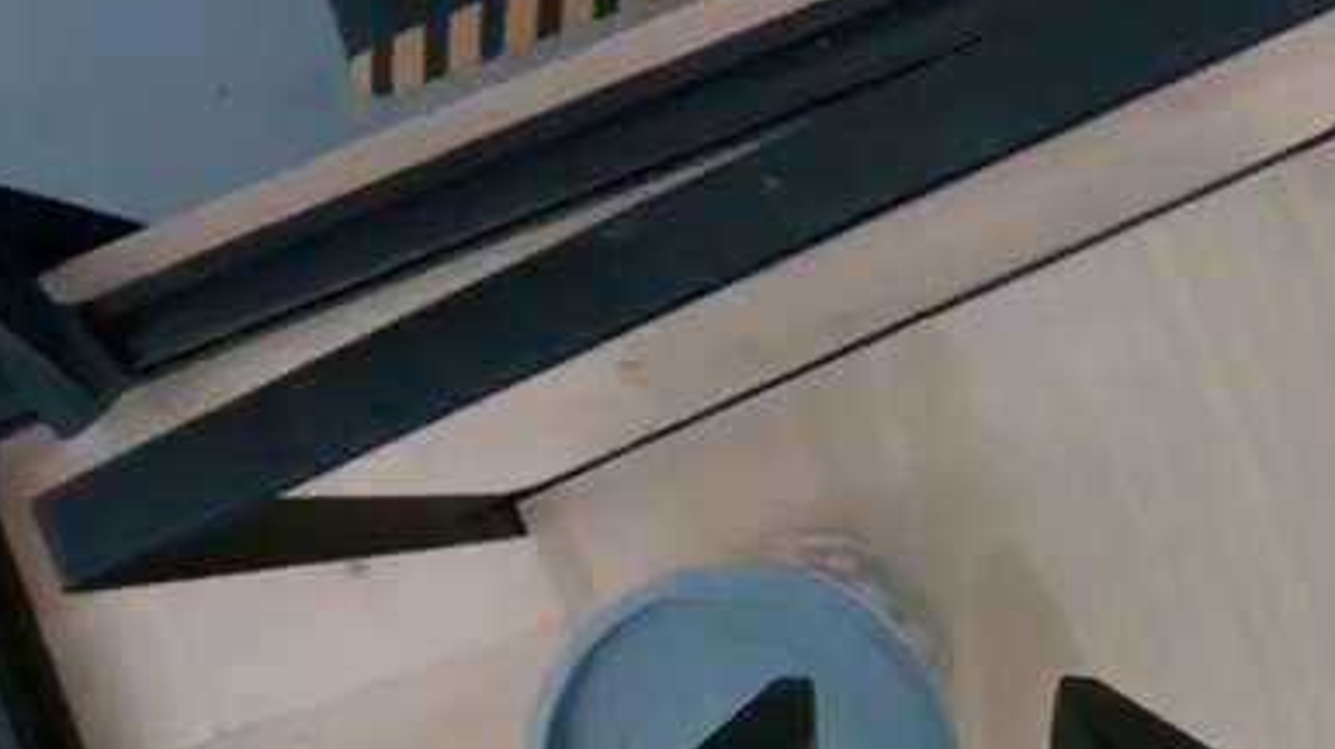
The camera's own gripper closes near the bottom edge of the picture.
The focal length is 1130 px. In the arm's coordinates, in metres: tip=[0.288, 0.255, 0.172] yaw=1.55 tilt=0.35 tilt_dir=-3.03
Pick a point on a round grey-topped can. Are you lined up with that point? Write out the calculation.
Round grey-topped can: at (733, 629)
Going straight down, the gripper lands at: (913, 653)
Error right in the picture ≈ -0.027 m
Error up in the picture ≈ 0.003 m
Picture right, in the arm's axes = (cos(yaw), sin(yaw)) = (cos(1.55), sin(1.55)) = (0.021, 1.000)
Picture up, in the arm's axes = (-sin(yaw), cos(yaw)) = (-1.000, 0.021)
Move = error right × picture right + error up × picture up = -0.027 × (0.021, 1.000) + 0.003 × (-1.000, 0.021) = (-0.004, -0.027) m
Goal = tip + move = (0.288, 0.255) + (-0.004, -0.027) = (0.284, 0.228) m
Distance to move = √((-0.004)² + (-0.027)²) = 0.027 m
Lined up (within 0.02 m)? 0.027 ≥ 0.02, so no
